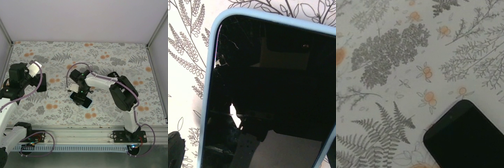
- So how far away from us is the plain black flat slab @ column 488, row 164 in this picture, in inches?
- 12.2 in
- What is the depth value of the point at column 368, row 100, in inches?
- 16.2 in
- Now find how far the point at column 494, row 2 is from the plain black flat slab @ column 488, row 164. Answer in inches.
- 7.9 in
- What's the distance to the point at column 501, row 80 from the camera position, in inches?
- 13.4 in
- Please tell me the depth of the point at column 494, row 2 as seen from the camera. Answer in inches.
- 15.1 in
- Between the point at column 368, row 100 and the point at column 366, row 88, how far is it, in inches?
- 0.8 in
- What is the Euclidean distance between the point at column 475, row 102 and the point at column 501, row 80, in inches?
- 1.5 in
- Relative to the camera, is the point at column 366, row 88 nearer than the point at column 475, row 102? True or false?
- False
